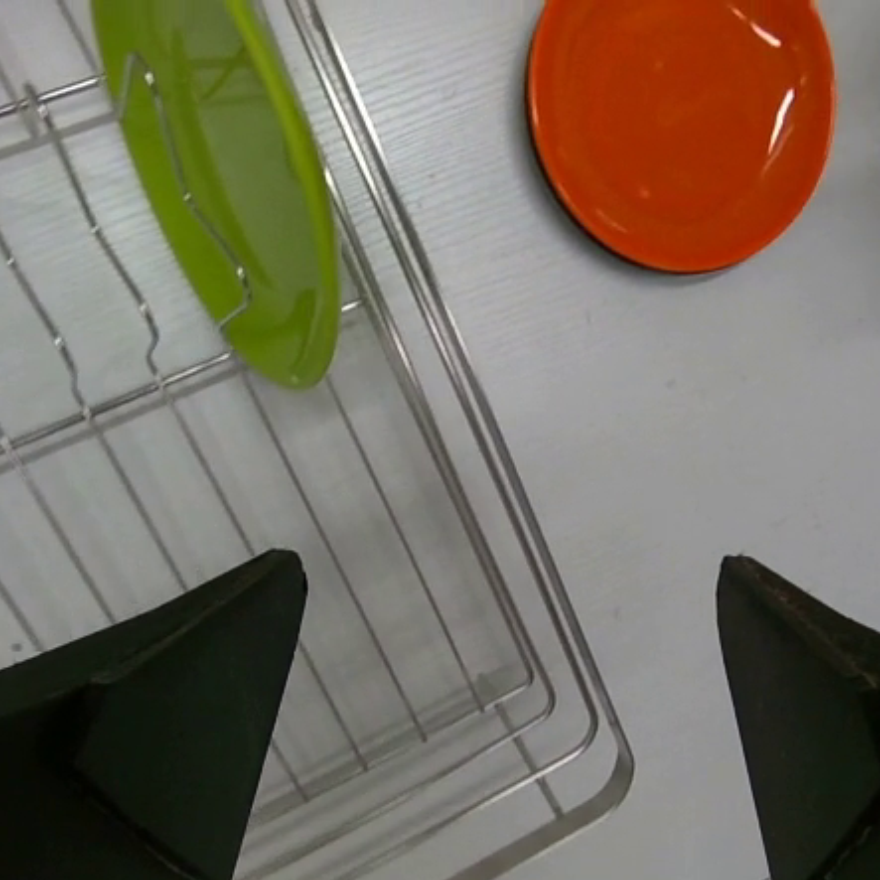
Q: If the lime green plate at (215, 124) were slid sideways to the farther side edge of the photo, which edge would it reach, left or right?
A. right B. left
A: A
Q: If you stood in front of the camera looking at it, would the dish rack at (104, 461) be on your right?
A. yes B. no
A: A
